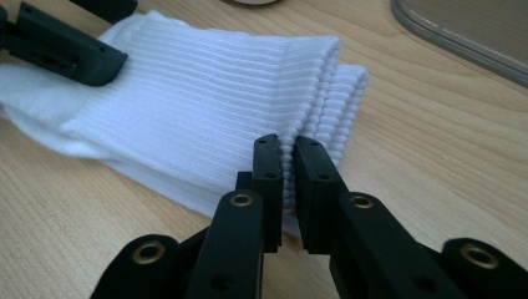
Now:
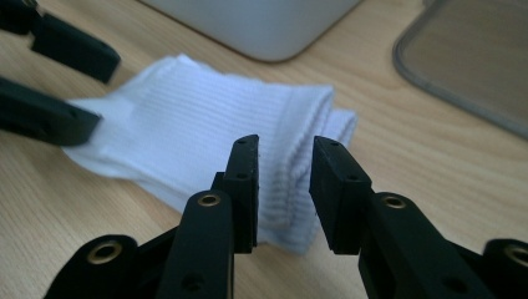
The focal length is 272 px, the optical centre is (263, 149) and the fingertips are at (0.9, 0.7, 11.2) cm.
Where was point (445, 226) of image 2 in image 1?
[439, 180]
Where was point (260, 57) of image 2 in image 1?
[240, 1]
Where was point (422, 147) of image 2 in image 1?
[419, 98]
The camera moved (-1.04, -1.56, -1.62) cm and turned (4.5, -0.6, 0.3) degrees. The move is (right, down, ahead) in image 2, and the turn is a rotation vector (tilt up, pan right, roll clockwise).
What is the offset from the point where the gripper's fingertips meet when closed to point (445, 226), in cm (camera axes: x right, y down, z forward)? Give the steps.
Same point in image 1: (439, 180)
Lens distortion: small
Corrected for the turn = (439, 180) rotated by (-4.5, 0.6, -0.3) degrees = (445, 201)
Disparity in y = 201 - 226 = -25 px
Pixels from centre = 201 - 149 = 52 px
Depth = (focal length × move down - pixels from centre × move ahead) / disparity = (272 × (-1.56) - 52 × (-1.62)) / (-25) = (-424.32 - (-84.24)) / (-25) = -340.08 / (-25) = 13.6 cm
Right of the camera = (x - centre x) × depth / focal length = (445 - 263) × 13.6 / 272 = 9.1 cm
Down from the camera = (y - centre y) × depth / focal length = (226 - 149) × 13.6 / 272 = 3.9 cm
From the fingertips = (right, down, depth) - fingertips = (9.1, 3.9, 13.6) - (0.9, 0.7, 11.2) = (8.2, 3.2, 2.4) cm
Would closing now pinch that exact spot? no
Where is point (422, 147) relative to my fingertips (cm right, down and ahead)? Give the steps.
Same point in image 1: (419, 98)
Lens distortion: small
Corrected for the turn = (419, 98) rotated by (-4.5, 0.6, -0.3) degrees = (421, 119)
Disparity in y = 119 - 147 = -28 px
Pixels from centre = 119 - 149 = -30 px
Depth = (focal length × move down - pixels from centre × move ahead) / disparity = (272 × (-1.56) - (-30) × (-1.62)) / (-28) = (-424.32 - 48.6) / (-28) = -472.92 / (-28) = 16.9 cm
Right of the camera = (x - centre x) × depth / focal length = (422 - 263) × 16.9 / 272 = 9.9 cm
Down from the camera = (y - centre y) × depth / focal length = (147 - 149) × 16.9 / 272 = -0.1 cm
From the fingertips = (right, down, depth) - fingertips = (9.9, -0.1, 16.9) - (0.9, 0.7, 11.2) = (9.0, -0.8, 5.7) cm
Would closing now pinch that exact spot? no
